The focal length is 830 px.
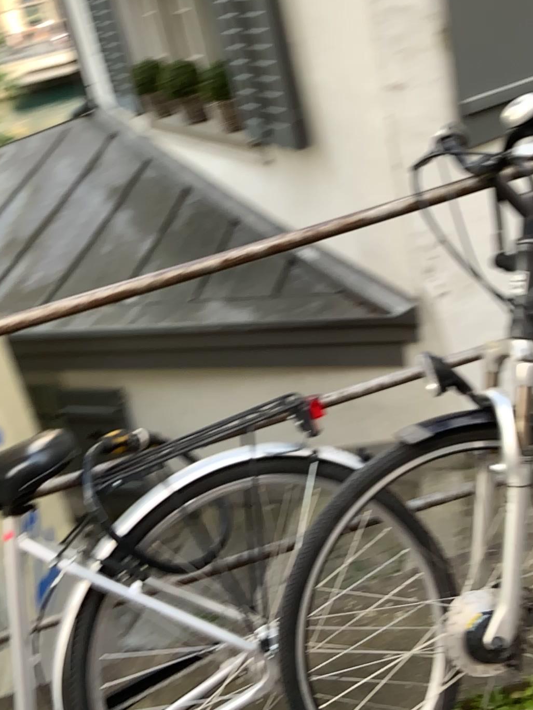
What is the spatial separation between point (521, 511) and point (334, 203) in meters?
3.72

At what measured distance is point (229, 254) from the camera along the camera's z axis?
1.38m

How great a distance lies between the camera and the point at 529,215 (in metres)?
1.32

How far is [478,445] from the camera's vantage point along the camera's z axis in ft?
4.55

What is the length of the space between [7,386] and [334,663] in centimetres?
264

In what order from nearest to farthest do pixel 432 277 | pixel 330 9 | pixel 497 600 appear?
pixel 497 600 < pixel 330 9 < pixel 432 277

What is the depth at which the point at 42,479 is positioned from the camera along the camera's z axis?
1538 millimetres

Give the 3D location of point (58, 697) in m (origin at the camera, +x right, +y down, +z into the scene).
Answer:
(-0.35, 0.57, 1.46)

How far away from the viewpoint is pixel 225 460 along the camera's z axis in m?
1.46

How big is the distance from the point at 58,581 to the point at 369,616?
0.58 m

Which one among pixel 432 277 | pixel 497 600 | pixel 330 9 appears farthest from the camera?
pixel 432 277

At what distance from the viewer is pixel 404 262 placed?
4481 millimetres

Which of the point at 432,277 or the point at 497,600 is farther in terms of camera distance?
the point at 432,277

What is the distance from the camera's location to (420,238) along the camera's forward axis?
426 centimetres

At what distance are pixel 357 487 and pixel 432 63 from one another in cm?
313

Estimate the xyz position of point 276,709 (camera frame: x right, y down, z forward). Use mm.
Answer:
(20, 702, 1708)

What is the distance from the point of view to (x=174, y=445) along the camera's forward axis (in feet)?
4.77

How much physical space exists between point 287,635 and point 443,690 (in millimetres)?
342

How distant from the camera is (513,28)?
407 cm

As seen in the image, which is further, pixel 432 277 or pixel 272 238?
pixel 432 277

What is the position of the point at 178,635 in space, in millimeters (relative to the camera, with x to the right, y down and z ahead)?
(-149, 478, 1469)

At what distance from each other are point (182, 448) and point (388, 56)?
3.05m
